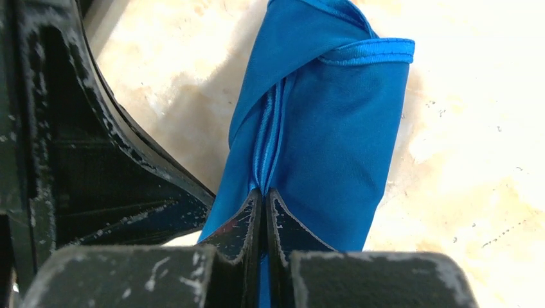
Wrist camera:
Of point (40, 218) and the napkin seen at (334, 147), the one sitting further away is the napkin seen at (334, 147).
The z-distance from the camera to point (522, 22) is 5 inches.
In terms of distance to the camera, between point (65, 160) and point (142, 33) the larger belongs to point (142, 33).
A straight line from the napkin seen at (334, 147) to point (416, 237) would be 3 inches long.
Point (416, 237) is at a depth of 6 inches.
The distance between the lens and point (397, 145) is 6 inches.
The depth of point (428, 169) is 6 inches.
